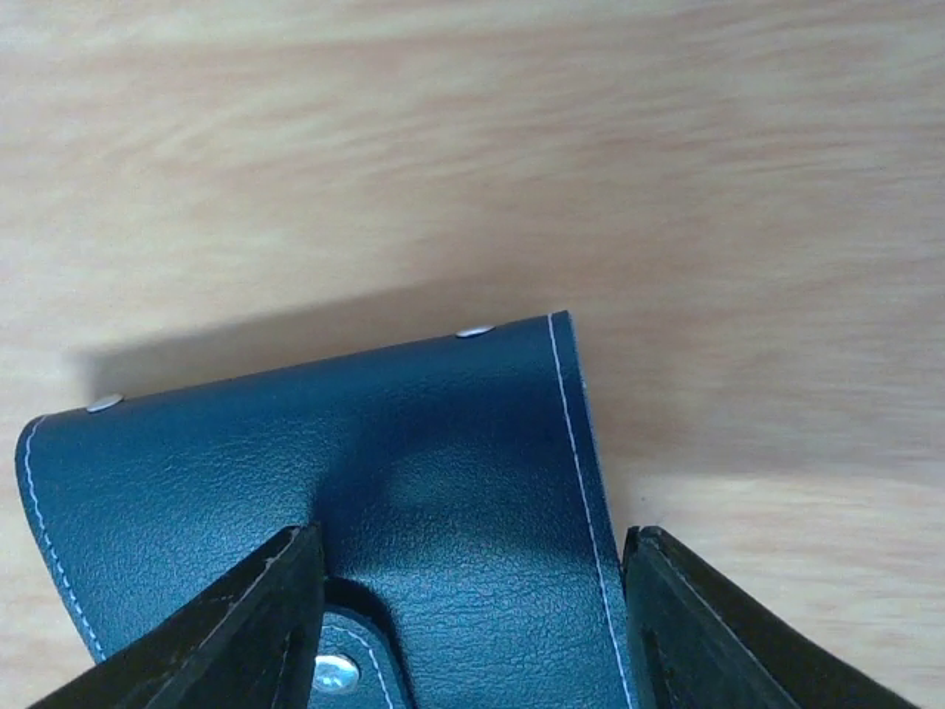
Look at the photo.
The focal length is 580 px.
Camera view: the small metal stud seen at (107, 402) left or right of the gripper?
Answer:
Left, judging by the image.
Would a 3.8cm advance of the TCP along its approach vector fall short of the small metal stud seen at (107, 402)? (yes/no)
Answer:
no
